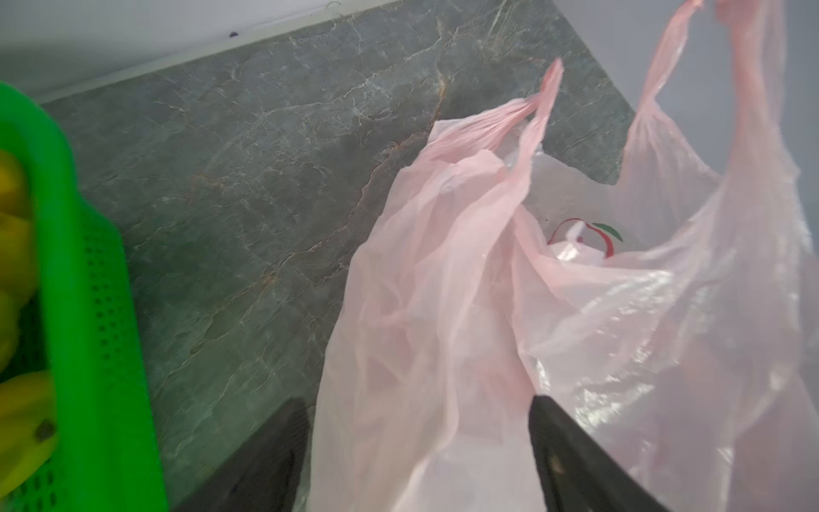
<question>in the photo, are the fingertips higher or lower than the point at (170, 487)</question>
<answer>higher</answer>
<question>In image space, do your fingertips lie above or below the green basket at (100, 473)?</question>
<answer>above</answer>
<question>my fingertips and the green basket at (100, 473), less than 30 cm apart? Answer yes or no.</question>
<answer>yes</answer>
